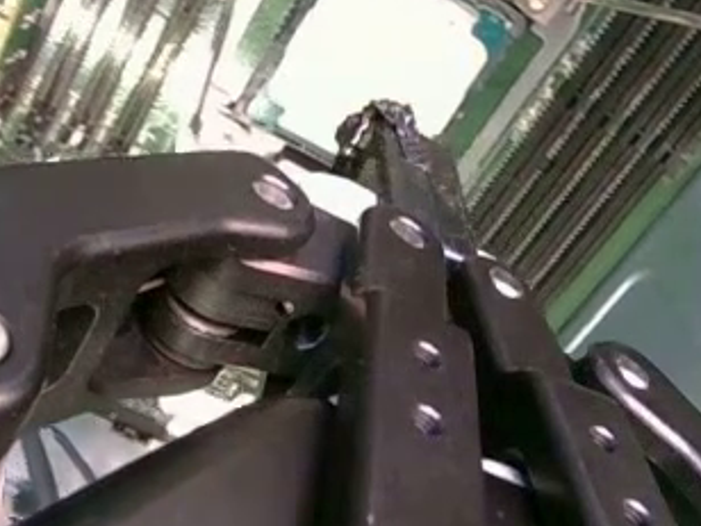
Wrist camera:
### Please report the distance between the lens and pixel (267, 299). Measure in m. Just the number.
0.114

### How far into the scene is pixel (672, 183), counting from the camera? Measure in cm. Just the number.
24.7

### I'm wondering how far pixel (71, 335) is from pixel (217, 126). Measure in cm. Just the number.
13.9

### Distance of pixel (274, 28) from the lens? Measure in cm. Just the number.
22.0

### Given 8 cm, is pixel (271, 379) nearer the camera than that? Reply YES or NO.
NO

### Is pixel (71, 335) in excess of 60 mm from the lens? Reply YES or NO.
YES

